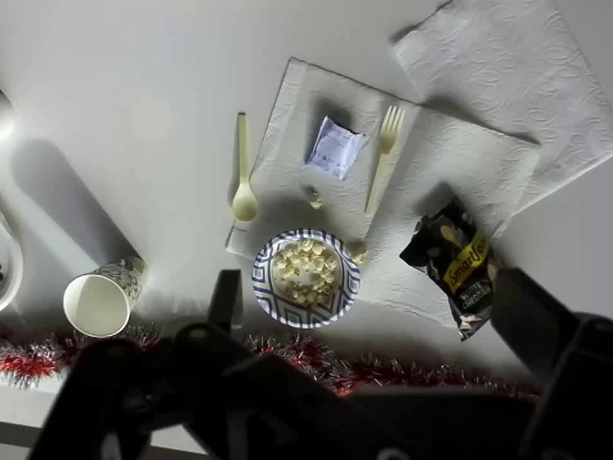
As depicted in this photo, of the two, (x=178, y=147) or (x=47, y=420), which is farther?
(x=178, y=147)

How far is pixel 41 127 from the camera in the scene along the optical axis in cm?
63.7

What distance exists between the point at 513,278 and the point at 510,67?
52.8 centimetres

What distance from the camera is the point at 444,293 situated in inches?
27.08

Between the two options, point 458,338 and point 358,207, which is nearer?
point 358,207

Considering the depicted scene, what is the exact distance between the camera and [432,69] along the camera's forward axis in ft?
1.97

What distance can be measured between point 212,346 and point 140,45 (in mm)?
593

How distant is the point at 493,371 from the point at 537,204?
0.863 feet

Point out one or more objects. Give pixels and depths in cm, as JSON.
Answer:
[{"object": "popcorn bowl", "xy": [265, 290], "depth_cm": 66.2}, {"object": "pale yellow plastic spoon", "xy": [244, 199], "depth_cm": 65.4}, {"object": "patterned paper cup", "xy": [124, 280], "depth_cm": 60.8}]

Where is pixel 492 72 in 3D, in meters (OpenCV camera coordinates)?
(0.231, -0.196, 0.599)

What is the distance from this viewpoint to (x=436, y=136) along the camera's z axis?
62.1 centimetres

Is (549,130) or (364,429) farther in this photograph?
(549,130)

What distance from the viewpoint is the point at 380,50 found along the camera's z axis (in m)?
0.59

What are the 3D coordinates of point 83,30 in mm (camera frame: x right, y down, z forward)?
(-290, -260, 598)

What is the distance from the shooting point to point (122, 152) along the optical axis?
25.36 inches

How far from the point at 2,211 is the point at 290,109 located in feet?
1.49

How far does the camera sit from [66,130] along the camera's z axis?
637 millimetres

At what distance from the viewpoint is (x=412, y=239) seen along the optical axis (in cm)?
63.3
